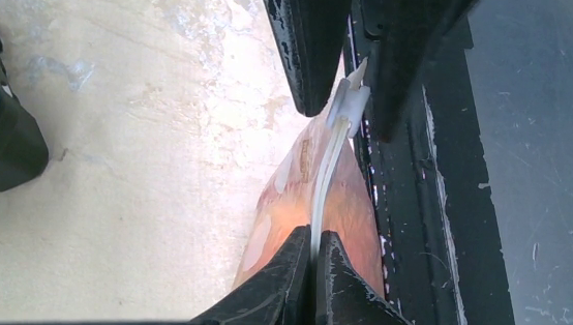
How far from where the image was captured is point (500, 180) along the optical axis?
1.316ft

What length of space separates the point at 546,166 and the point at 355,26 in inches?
9.24

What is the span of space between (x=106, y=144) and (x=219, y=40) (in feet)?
0.464

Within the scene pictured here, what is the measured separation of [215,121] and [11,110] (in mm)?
155

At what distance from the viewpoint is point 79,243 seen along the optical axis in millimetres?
385

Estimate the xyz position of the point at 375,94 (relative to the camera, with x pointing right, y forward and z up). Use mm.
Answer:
(21, 101, 16)

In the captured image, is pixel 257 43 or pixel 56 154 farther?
pixel 257 43

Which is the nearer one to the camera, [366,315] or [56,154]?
[366,315]

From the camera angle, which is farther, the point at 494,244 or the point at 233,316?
the point at 494,244

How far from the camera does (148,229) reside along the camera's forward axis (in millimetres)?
390

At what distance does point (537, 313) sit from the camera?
36.7cm

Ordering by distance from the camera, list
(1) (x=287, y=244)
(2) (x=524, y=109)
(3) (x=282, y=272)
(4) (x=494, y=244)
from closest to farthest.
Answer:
1. (3) (x=282, y=272)
2. (1) (x=287, y=244)
3. (4) (x=494, y=244)
4. (2) (x=524, y=109)

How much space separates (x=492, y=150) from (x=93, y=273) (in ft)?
1.209

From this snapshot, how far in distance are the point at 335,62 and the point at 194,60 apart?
34.1 centimetres

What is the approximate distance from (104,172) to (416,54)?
0.365 meters

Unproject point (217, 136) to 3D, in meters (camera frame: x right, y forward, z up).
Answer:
(-0.061, 0.415, 0.024)

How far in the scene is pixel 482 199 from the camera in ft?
1.299

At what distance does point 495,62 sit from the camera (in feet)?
1.433

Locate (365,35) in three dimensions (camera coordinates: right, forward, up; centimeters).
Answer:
(8.0, 44.4, 12.8)

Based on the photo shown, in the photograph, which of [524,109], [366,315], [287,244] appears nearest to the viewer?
[366,315]

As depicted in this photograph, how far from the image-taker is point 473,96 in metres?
0.426

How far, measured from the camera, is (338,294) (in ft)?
0.289

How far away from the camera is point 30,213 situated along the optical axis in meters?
0.391
